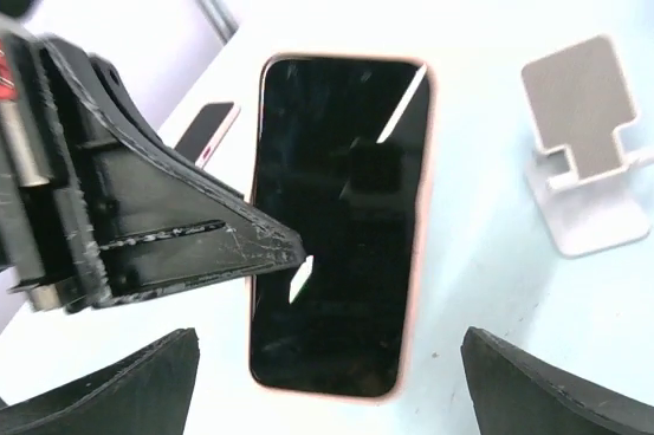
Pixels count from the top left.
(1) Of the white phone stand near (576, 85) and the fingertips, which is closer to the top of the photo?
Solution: The white phone stand near (576, 85) is closer to the top edge than the fingertips.
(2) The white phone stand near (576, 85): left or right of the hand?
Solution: The side of the gripper that the white phone stand is on is the right.
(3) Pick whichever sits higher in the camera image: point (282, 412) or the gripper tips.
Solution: In the camera image, the gripper tips appear higher than point (282, 412).
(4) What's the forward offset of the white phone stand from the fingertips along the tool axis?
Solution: Along the gripper's pointing direction, the white phone stand lies ahead of the fingertips by 226 mm.
